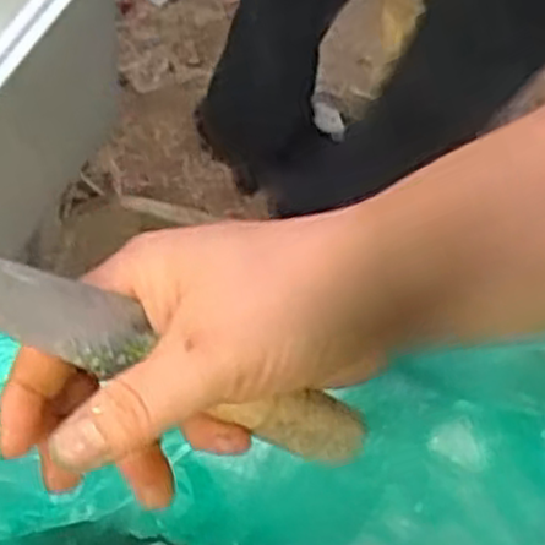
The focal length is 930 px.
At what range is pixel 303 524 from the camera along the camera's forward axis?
0.454 meters

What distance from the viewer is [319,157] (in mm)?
1530

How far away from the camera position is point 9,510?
1.185ft

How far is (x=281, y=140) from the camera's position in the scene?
1.539 metres

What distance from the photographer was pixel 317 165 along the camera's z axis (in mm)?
1539

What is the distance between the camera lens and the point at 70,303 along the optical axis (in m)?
0.284

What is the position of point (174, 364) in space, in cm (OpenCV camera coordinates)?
(-2.9, 2.8, 27.7)

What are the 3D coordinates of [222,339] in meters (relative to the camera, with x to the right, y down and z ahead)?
(-0.015, 0.020, 0.277)

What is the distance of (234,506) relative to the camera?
44.9 centimetres

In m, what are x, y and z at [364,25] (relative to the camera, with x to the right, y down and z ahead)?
(0.151, -0.419, 1.731)

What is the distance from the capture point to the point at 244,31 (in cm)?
141.1

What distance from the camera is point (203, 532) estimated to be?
0.469 m
